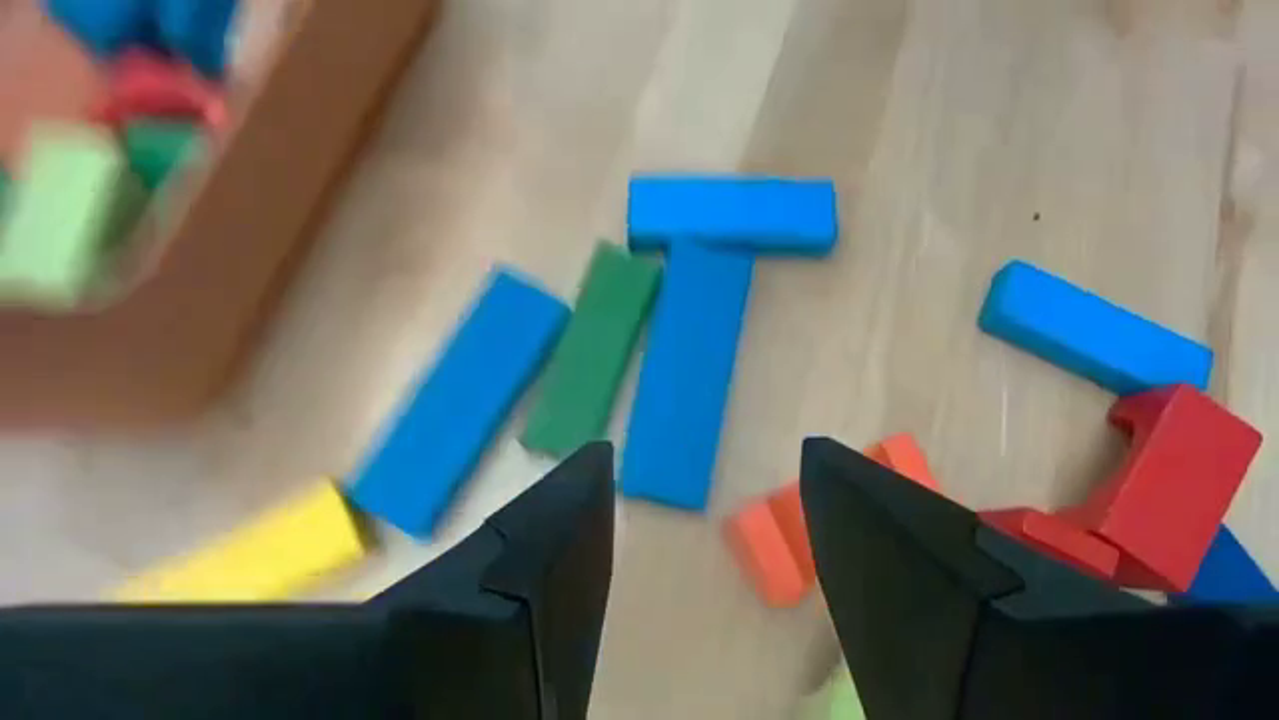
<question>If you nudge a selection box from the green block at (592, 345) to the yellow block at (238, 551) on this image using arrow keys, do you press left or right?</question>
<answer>left</answer>
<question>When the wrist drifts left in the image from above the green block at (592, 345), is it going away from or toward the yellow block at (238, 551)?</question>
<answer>toward</answer>
